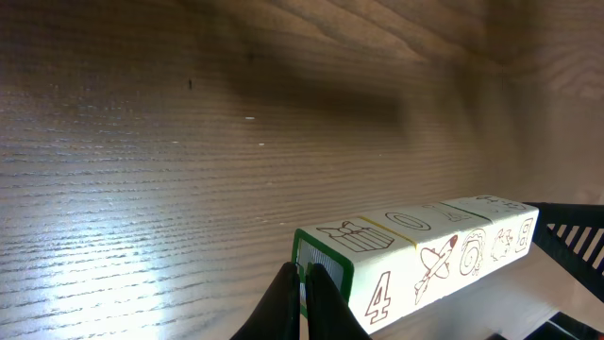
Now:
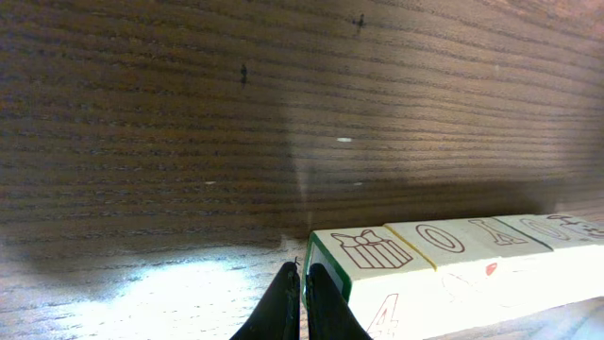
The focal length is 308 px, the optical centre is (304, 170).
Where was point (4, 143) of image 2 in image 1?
[69, 120]
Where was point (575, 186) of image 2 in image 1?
[414, 152]
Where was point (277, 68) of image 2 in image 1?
[208, 81]
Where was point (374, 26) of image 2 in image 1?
[261, 58]
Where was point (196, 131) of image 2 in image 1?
[166, 114]
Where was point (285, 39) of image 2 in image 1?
[211, 66]
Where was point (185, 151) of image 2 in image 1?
[160, 125]
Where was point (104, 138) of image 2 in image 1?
[117, 118]
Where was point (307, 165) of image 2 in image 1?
[229, 134]
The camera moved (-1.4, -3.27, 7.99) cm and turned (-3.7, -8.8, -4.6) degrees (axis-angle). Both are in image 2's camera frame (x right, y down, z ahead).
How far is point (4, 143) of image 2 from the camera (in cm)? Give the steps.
Match in image 1: (69, 120)
Lens distortion: small
Corrected for the turn = (69, 120) rotated by (3.7, 8.8, 4.6) degrees = (139, 90)
Parallax in x = 139 - 4 = 135 px
Pixels from centre = 139 - 304 = -165 px
Depth = (focal length * move right - pixels from centre * move ahead) / parallax = (308 * (-1.4) - (-165) * 7.99) / 135 = (-431.2 - (-1318.35)) / 135 = 887.15 / 135 = 6.6 cm
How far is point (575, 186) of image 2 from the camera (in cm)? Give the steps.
Match in image 1: (414, 152)
Lens distortion: small
Corrected for the turn = (414, 152) rotated by (3.7, 8.8, 4.6) degrees = (474, 141)
Parallax in x = 474 - 575 = -101 px
Pixels from centre = 474 - 304 = 170 px
Depth = (focal length * move right - pixels from centre * move ahead) / parallax = (308 * (-1.4) - 170 * 7.99) / (-101) = (-431.2 - 1358.3) / (-101) = -1789.5 / (-101) = 17.7 cm
